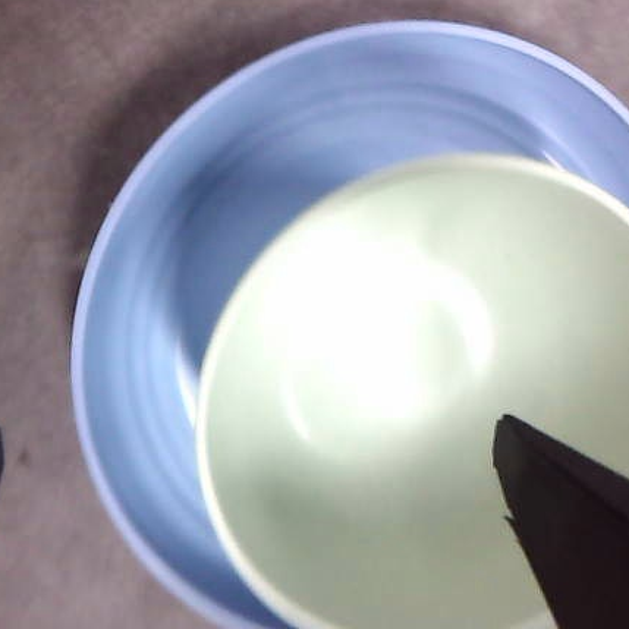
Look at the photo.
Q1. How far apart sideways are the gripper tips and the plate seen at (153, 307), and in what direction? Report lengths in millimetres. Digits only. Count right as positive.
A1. -31

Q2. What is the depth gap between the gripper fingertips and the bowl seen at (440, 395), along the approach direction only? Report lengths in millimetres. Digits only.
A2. 90

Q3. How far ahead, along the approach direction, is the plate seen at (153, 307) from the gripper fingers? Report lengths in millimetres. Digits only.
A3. 84

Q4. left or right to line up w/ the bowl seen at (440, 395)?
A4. right

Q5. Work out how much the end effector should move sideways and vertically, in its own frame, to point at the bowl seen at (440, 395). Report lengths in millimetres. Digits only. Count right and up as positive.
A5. 62, -44

